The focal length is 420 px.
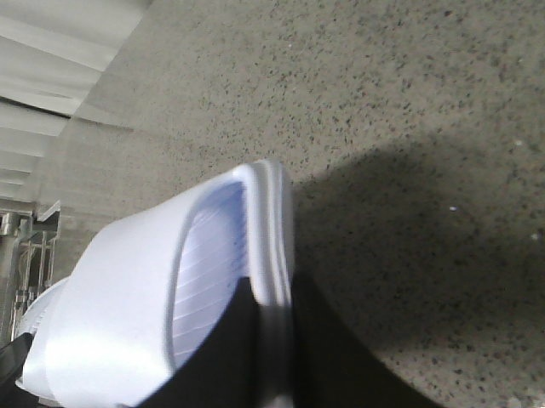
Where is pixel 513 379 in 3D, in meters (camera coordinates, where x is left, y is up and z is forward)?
(-0.087, -0.067, 0.153)

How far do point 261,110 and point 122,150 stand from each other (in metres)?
0.328

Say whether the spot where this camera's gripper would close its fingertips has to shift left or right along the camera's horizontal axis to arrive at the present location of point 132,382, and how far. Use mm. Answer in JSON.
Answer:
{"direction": "left", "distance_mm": 48}

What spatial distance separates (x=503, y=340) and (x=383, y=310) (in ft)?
0.179

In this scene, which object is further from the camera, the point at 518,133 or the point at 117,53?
the point at 117,53

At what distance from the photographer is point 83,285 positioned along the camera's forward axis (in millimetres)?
173

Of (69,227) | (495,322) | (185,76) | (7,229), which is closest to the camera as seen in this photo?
(495,322)

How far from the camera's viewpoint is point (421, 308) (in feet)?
0.610

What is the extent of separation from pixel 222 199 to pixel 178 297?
4.7cm

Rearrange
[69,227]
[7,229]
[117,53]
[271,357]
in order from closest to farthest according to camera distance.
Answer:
1. [271,357]
2. [117,53]
3. [69,227]
4. [7,229]

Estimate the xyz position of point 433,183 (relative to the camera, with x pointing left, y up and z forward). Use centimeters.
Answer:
(-7.2, 0.6, 19.2)

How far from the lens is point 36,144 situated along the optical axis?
40.25 inches

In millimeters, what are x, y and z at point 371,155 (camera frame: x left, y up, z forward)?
(-51, 22, 224)

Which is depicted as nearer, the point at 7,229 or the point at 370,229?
the point at 370,229

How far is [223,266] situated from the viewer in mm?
168

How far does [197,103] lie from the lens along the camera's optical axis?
1.345ft

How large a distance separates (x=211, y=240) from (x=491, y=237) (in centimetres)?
11.2

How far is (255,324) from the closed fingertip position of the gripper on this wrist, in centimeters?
3.0

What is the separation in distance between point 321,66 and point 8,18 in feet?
1.751

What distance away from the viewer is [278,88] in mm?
302

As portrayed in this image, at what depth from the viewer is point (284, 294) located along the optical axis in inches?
3.93

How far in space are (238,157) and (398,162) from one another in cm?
15.3

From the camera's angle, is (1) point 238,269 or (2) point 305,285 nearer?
(2) point 305,285

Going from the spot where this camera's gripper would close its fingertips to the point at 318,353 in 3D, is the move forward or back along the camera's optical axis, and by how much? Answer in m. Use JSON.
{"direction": "back", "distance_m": 0.042}

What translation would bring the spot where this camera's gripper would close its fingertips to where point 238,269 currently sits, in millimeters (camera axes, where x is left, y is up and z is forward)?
(15, 2, 48)

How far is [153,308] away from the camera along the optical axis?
0.456 ft

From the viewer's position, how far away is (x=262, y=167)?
128 mm
